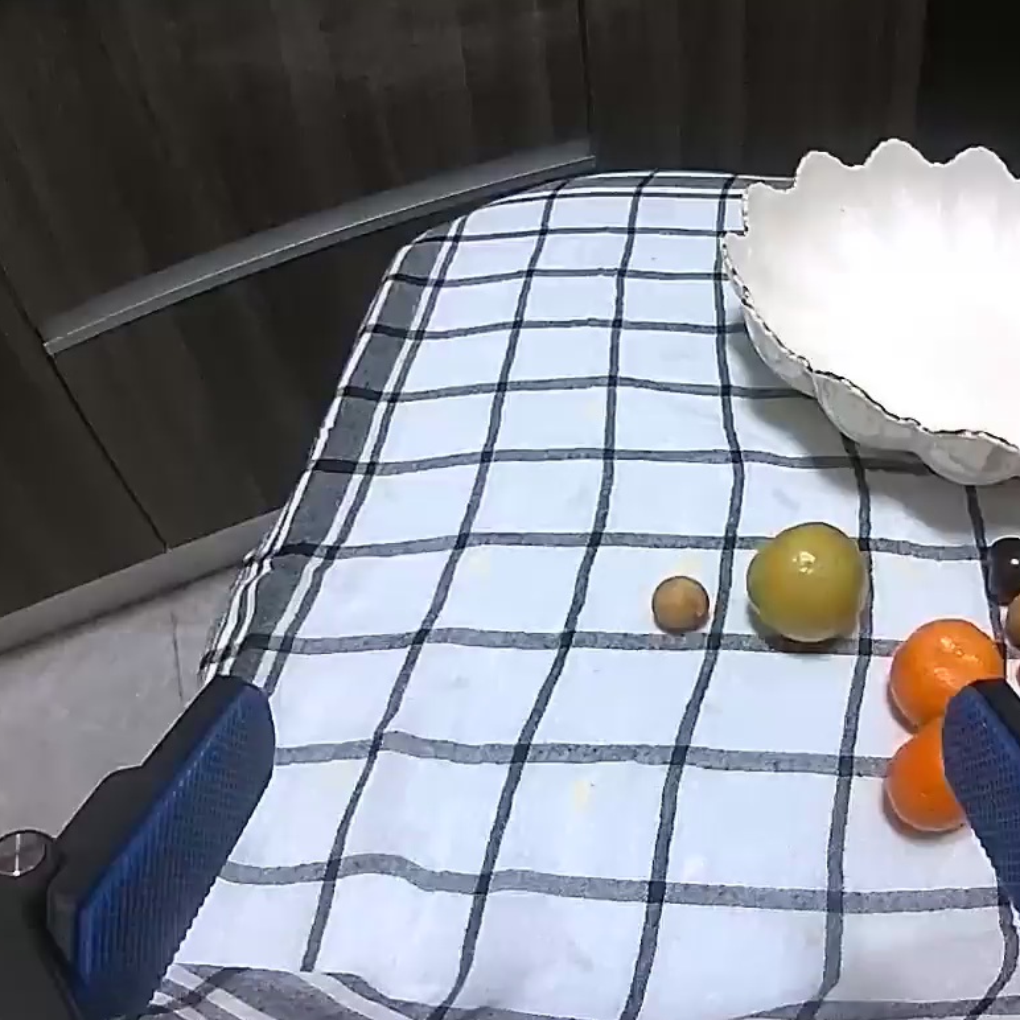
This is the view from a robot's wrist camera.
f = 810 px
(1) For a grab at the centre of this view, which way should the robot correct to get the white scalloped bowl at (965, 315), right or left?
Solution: Right.
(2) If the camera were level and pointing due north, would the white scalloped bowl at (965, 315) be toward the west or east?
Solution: East.
